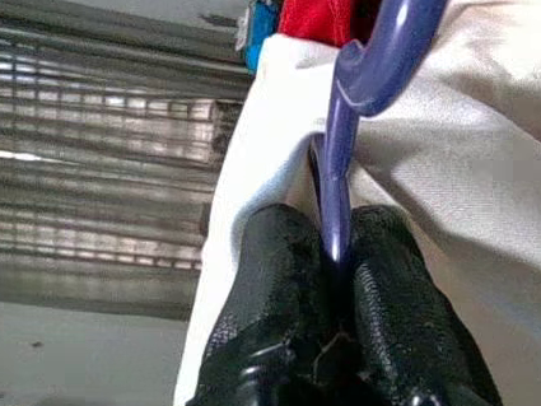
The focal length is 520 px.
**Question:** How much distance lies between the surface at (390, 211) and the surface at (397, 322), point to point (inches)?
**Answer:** approx 1.0 in

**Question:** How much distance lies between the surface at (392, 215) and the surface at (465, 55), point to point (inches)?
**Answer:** approx 3.5 in

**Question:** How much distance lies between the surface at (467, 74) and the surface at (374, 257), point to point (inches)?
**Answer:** approx 3.7 in

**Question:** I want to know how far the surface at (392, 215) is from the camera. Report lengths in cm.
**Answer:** It's 8.4 cm away.

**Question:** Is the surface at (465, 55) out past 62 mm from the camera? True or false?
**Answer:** true

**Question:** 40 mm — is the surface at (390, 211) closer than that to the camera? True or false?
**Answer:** false

